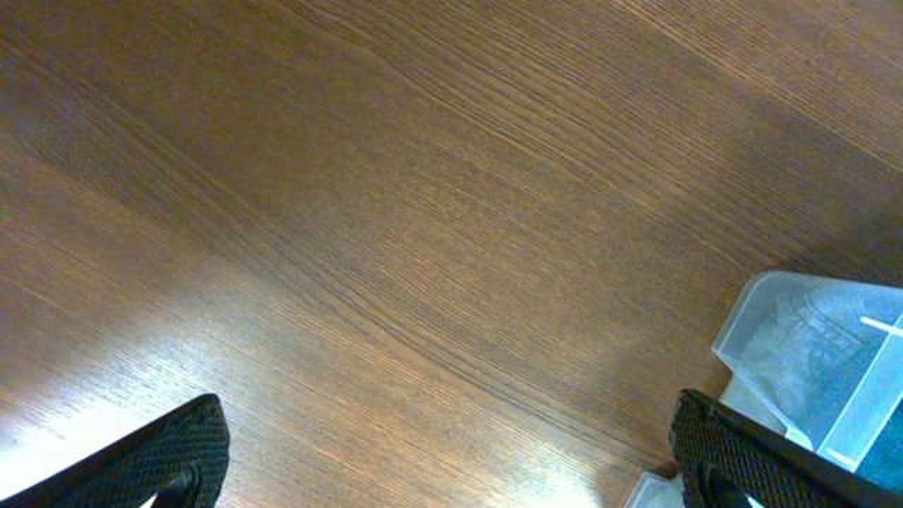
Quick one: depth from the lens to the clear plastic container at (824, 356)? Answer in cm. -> about 23.3 centimeters
